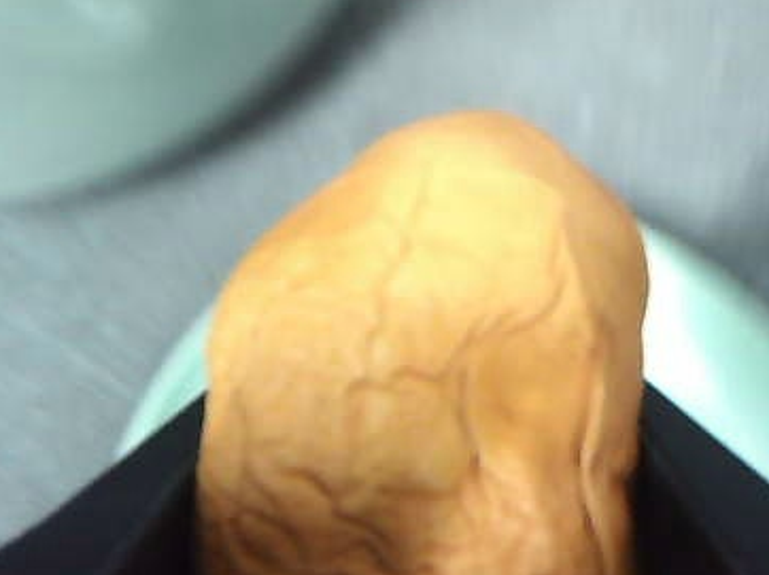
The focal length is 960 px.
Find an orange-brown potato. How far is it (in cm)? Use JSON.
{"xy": [421, 442], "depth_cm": 8.5}
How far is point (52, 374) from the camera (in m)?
0.305
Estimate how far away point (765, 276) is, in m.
0.280
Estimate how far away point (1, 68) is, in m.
0.230
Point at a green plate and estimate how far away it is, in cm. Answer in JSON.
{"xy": [723, 357], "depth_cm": 26.1}
